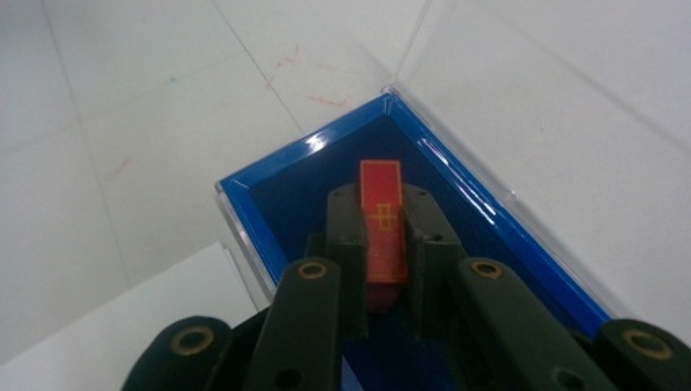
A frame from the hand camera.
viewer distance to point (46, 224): 15 cm
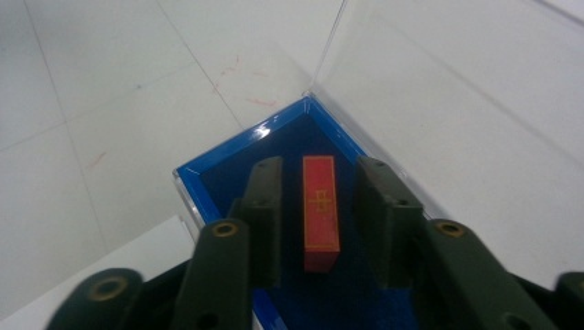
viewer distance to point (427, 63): 20 cm
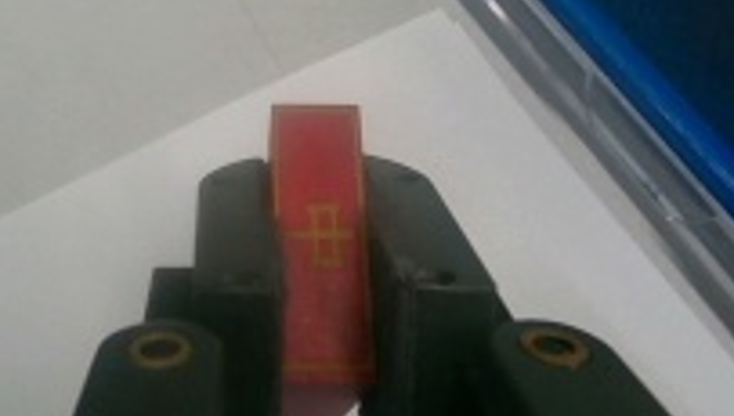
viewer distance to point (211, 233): 9 cm
